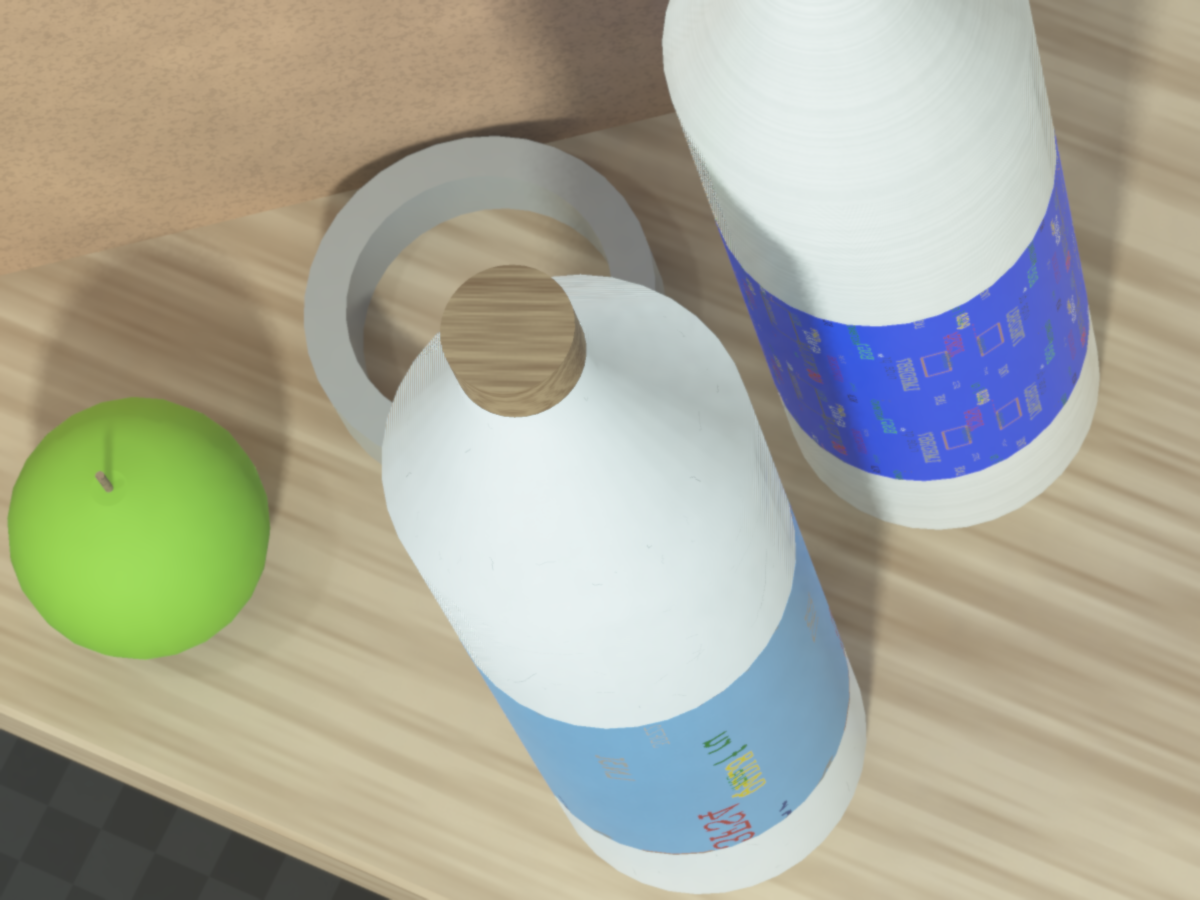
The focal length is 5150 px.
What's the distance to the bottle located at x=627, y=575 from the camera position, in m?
1.17 meters
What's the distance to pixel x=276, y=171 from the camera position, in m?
1.47 meters
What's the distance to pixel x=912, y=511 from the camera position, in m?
1.41 meters
